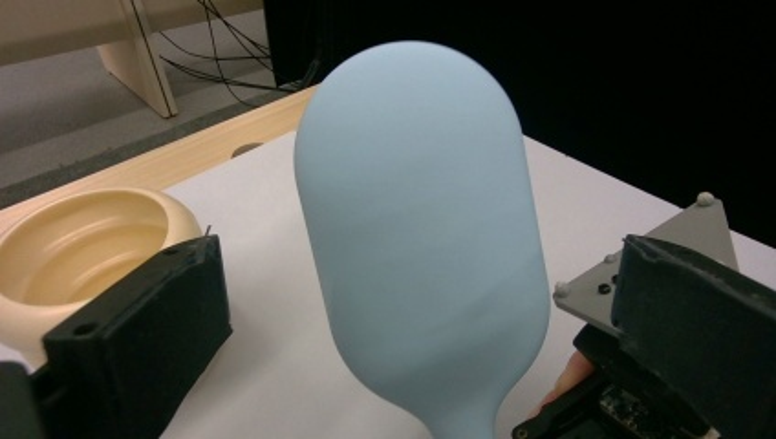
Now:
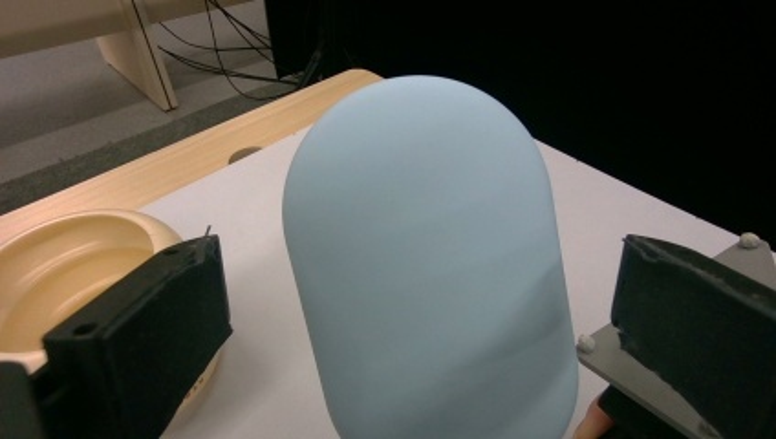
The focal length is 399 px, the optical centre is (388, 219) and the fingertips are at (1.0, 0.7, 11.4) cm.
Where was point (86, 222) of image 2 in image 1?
[105, 198]
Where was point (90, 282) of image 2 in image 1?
[107, 257]
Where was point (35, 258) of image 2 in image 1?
[54, 232]
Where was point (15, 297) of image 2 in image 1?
[36, 266]
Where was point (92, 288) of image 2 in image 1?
[109, 262]
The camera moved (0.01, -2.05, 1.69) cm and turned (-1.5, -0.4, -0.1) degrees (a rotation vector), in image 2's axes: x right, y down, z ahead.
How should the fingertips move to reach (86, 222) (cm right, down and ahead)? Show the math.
In image 1: (105, 198)
Lens distortion: small
Without the rotation = (105, 198) rotated by (1.5, 0.4, 0.1) degrees = (109, 187)
Shift in y = 187 - 222 = -35 px
Pixels from centre = 187 - 219 = -32 px
Depth = (focal length * move down - pixels from centre * move ahead) / shift = (399 * (-2.05) - (-32) * 1.69) / (-35) = (-817.95 - (-54.08)) / (-35) = -763.87 / (-35) = 21.8 cm
Right of the camera ≈ -16.7 cm
Down from the camera ≈ 0.1 cm
From the fingertips = (right, down, depth) - fingertips = (-16.7, 0.1, 21.8) - (1.0, 0.7, 11.4) = (-17.7, -0.6, 10.4) cm
If I closed now, would that point be between the fingertips? no
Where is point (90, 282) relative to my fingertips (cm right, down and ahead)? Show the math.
In image 1: (107, 257)
Lens distortion: small
Without the rotation = (107, 257) rotated by (1.5, 0.4, 0.1) degrees = (112, 246)
Shift in y = 246 - 282 = -36 px
Pixels from centre = 246 - 219 = 27 px
Depth = (focal length * move down - pixels from centre * move ahead) / shift = (399 * (-2.05) - 27 * 1.69) / (-36) = (-817.95 - 45.63) / (-36) = -863.58 / (-36) = 24.0 cm
Right of the camera ≈ -18.1 cm
Down from the camera ≈ 3.8 cm
From the fingertips = (right, down, depth) - fingertips = (-18.1, 3.8, 24.0) - (1.0, 0.7, 11.4) = (-19.1, 3.1, 12.6) cm
If I closed now, would that point be between the fingertips? no
